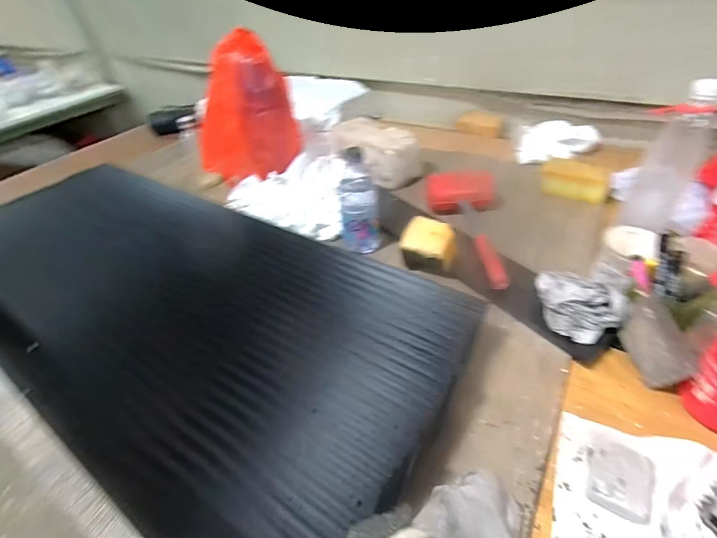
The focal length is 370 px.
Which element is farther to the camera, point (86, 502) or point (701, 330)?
point (701, 330)

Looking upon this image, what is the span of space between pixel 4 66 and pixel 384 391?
2523mm

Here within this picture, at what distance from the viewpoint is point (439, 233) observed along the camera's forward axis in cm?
62.5

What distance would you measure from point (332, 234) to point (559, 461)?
1.663 ft

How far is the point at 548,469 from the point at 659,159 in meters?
0.491

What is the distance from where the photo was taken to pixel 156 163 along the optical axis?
103.5cm

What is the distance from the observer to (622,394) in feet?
1.562

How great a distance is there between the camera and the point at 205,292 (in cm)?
50.3

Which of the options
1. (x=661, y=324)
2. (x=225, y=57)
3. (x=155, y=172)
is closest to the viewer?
(x=661, y=324)

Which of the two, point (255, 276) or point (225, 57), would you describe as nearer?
point (255, 276)

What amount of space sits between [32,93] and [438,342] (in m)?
2.645

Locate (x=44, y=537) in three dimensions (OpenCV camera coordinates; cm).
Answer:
(-100.9, 86.4, 119.1)

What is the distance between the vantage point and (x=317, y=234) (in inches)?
28.70

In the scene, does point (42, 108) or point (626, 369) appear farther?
point (42, 108)

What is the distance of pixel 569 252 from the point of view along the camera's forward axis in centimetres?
66.8

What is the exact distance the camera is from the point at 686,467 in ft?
1.303

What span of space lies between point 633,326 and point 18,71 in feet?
9.113

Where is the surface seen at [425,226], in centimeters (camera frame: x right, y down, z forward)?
(11.4, -7.3, 62.9)

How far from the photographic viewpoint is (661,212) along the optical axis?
59.1 centimetres

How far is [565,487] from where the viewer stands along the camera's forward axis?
0.400 metres

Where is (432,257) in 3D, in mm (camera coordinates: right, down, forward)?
(122, -19, 612)

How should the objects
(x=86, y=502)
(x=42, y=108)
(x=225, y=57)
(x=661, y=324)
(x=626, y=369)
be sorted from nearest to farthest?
(x=86, y=502), (x=661, y=324), (x=626, y=369), (x=225, y=57), (x=42, y=108)

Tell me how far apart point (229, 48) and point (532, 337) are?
2.356 feet
